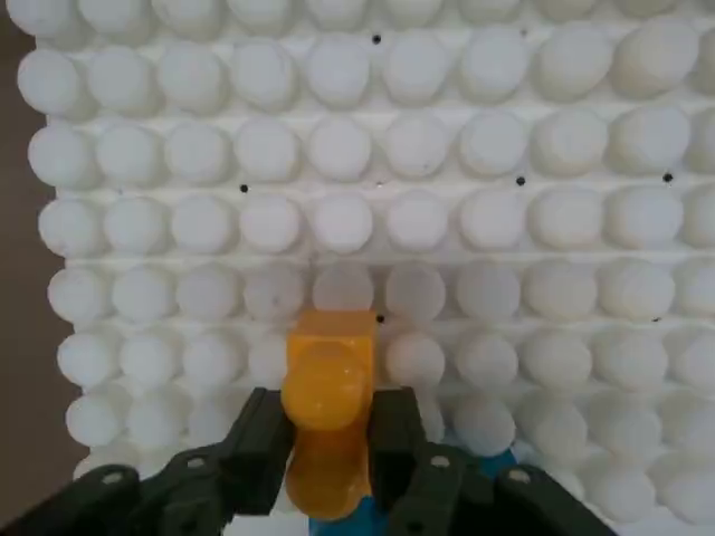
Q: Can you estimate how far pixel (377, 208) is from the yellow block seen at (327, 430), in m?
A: ~0.102m
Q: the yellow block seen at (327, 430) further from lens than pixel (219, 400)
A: No.
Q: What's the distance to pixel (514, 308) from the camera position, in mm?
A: That's 185mm.
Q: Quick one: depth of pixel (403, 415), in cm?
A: 12.7cm, roughly.
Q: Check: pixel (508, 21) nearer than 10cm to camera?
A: No.
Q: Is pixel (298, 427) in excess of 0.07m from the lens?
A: Yes.
